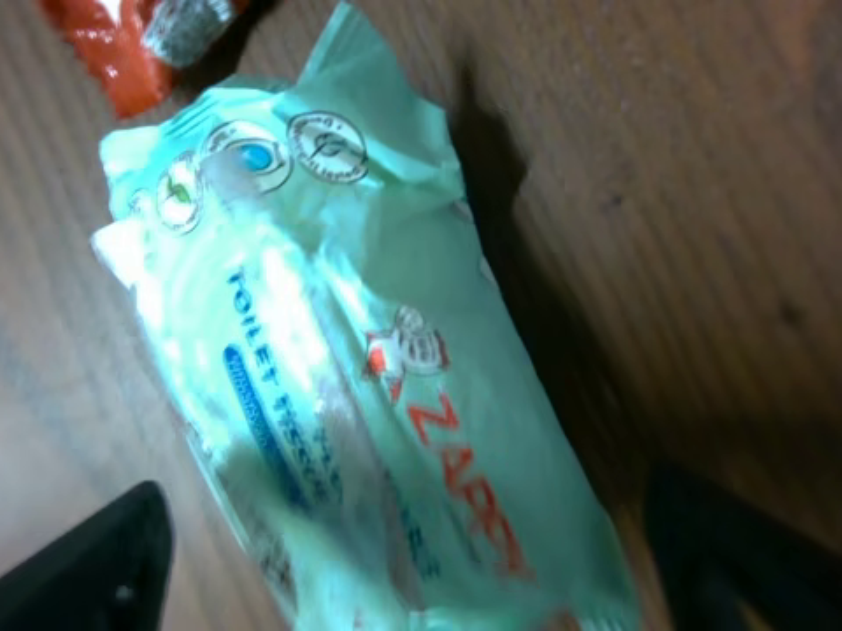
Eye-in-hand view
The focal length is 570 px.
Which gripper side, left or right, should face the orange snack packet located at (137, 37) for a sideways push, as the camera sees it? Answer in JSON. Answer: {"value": "left"}
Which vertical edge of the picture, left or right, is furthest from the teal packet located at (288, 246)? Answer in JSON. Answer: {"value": "right"}
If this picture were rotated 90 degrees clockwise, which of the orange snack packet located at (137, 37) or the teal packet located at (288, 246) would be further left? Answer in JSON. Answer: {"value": "the teal packet"}
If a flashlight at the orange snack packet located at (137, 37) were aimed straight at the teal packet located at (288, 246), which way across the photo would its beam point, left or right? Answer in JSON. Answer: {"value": "right"}
